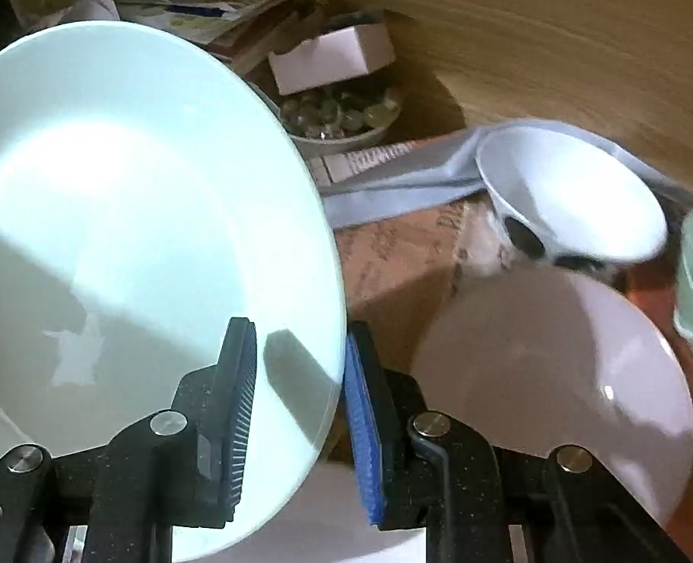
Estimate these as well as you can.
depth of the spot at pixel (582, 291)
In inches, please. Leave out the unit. 9.0
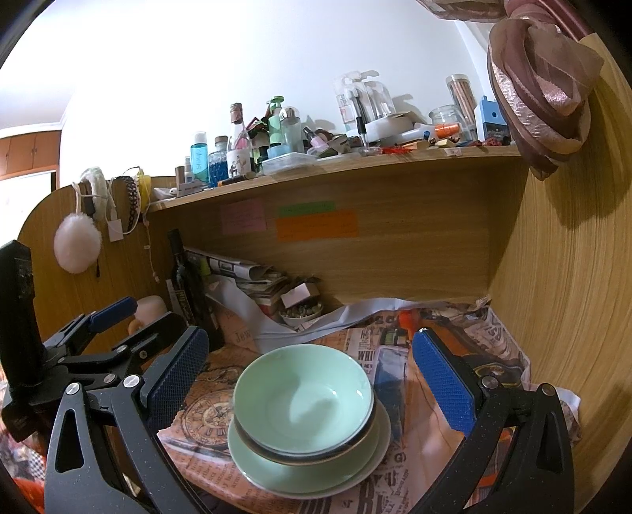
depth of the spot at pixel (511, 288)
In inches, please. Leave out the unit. 12.6
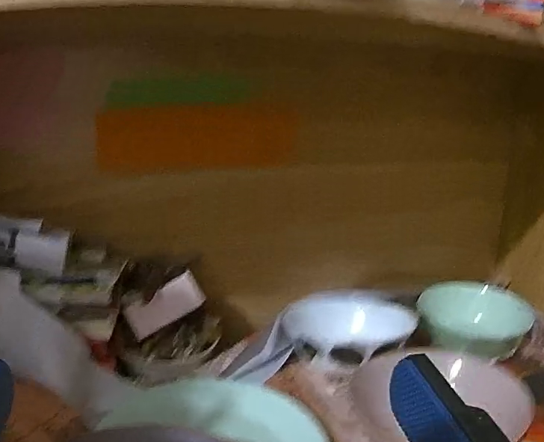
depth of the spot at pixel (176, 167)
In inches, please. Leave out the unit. 17.2
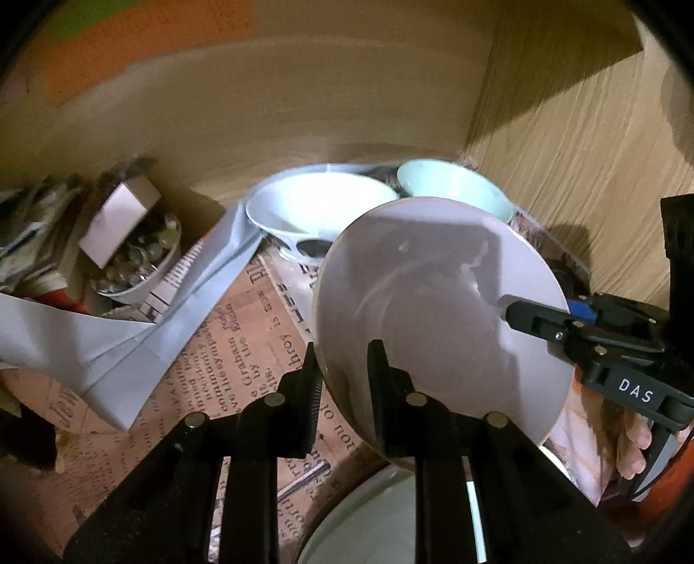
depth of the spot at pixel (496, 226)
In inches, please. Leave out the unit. 6.3
